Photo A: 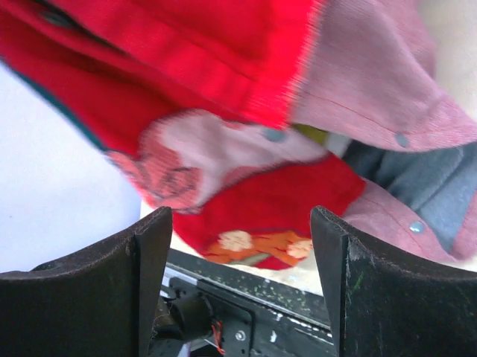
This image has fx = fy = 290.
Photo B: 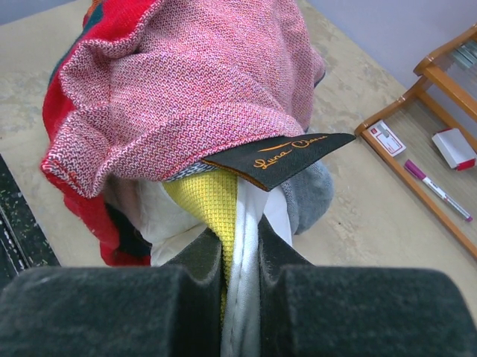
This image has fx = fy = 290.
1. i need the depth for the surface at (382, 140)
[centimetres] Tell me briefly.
It's roughly 52.3 cm from the lens.
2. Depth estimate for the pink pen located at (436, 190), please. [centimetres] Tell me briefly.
About 50.4 cm from the camera.
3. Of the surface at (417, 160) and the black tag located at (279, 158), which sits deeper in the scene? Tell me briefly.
The surface at (417, 160), I'd say.
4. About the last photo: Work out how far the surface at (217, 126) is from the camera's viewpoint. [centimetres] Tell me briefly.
11.0 cm.
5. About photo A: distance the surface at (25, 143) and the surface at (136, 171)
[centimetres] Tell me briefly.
Roughly 46.8 cm in a straight line.
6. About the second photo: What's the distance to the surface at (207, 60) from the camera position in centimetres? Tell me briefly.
Around 11.7 cm.
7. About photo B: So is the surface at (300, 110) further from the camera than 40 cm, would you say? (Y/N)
N.
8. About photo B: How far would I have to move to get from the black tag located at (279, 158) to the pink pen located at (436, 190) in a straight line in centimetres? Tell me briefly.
Roughly 52.1 cm.
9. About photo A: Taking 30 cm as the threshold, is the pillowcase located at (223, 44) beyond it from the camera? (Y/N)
N.
